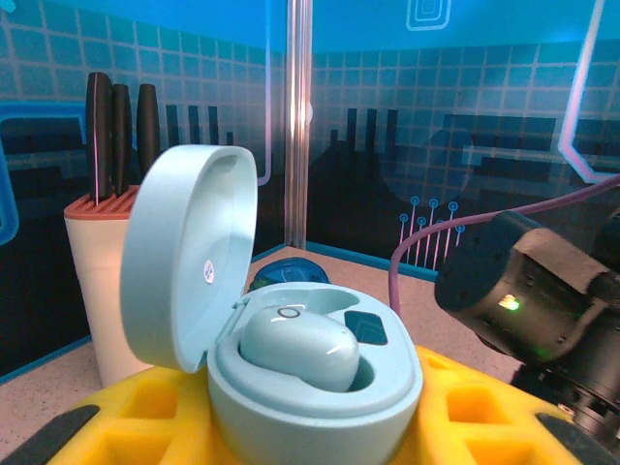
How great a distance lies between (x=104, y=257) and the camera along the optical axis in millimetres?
339

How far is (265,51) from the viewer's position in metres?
0.727

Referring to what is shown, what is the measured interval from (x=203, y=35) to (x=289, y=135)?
276 millimetres

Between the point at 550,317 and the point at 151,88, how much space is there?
15.96 inches

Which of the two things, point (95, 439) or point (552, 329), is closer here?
point (95, 439)

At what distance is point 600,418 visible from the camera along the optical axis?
0.198 metres

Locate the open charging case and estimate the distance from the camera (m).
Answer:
[319,407], 0.053 m

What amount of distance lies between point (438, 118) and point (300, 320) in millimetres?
702

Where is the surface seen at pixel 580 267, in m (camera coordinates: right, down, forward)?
(0.137, 0.018, 0.189)

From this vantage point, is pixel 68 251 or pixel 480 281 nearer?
pixel 480 281

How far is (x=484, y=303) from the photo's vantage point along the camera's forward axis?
18.9cm

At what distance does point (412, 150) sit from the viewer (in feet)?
2.385

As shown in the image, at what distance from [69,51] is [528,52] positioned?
0.654 m

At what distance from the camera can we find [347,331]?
0.066m

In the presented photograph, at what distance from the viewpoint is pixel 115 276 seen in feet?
1.140

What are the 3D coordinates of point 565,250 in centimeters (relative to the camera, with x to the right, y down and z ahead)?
(12.8, 0.9, 18.7)

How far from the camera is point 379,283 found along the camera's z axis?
682 mm

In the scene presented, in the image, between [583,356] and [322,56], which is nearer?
[583,356]
